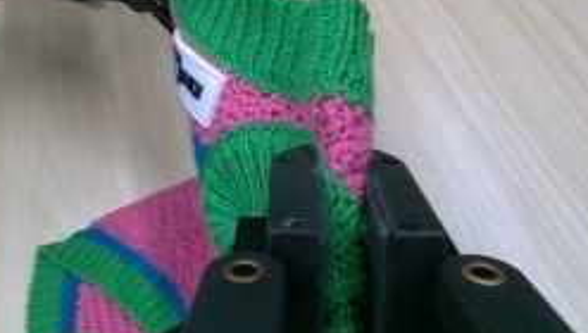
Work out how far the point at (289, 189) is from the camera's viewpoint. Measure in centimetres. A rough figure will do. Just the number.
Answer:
9
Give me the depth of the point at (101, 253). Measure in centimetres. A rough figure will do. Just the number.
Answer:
24
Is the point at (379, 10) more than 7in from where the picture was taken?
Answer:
yes
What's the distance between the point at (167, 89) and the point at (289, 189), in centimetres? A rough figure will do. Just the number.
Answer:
23
